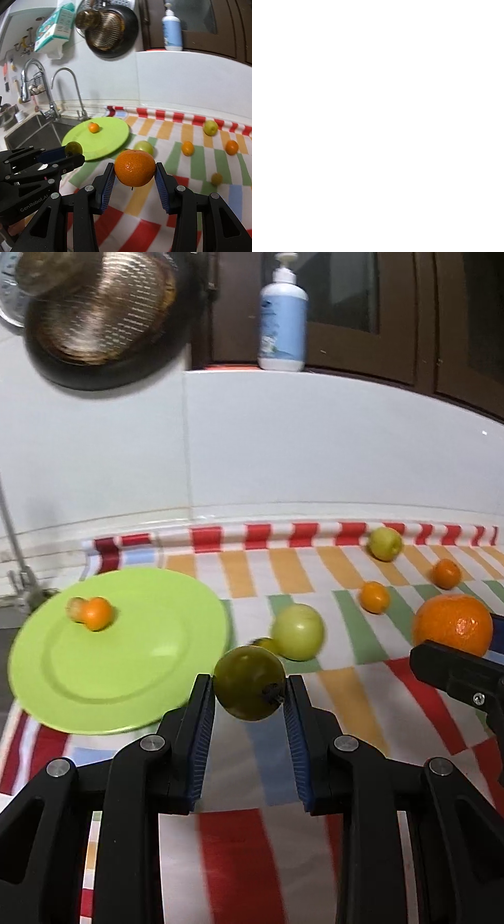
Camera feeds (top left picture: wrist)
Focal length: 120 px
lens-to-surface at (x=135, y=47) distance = 353 millimetres.
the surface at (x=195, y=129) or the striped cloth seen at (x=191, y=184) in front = The striped cloth seen at (x=191, y=184).
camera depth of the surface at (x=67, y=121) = 581 millimetres.
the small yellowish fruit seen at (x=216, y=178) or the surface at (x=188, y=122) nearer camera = The small yellowish fruit seen at (x=216, y=178).
